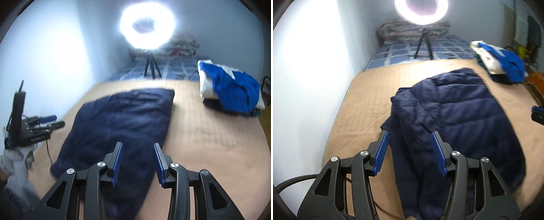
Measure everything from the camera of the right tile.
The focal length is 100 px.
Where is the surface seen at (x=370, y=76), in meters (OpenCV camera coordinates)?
(-0.187, -0.153, 0.467)

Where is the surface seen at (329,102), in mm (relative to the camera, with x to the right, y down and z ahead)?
(-265, -15, 276)

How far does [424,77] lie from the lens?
40.7 cm

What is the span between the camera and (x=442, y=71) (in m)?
0.435

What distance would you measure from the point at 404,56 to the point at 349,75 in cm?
39.4

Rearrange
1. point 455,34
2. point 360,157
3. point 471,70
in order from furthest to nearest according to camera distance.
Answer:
point 455,34
point 471,70
point 360,157

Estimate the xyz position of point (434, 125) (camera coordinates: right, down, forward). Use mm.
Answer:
(65, 44, 249)

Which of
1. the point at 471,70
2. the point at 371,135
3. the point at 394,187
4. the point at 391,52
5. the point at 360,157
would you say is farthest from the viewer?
the point at 391,52

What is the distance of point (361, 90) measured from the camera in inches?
15.47

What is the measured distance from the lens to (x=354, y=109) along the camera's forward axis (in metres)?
0.333

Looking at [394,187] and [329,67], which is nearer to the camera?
[394,187]

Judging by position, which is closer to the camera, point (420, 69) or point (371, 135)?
point (371, 135)

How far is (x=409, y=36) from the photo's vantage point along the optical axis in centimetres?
88.1

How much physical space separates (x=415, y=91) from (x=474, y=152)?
249 mm

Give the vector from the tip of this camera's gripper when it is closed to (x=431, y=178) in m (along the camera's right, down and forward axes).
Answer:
(0.047, 0.104, 0.035)

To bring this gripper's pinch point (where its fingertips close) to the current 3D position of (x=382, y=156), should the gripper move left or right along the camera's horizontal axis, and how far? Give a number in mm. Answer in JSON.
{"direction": "left", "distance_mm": 23}

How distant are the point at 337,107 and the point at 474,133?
1.450ft

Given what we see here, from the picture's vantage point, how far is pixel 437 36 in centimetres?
93.6

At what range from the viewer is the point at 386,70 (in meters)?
0.484

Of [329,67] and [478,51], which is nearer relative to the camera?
[329,67]

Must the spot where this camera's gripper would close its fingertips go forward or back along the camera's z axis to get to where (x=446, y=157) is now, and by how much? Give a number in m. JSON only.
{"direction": "back", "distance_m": 0.061}

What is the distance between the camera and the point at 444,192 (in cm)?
13.9

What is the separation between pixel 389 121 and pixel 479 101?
289mm

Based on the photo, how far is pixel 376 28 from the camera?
0.784 meters

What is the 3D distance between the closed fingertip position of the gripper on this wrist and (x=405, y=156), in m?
0.120

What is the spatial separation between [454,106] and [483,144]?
0.453 feet

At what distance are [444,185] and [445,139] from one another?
108 mm
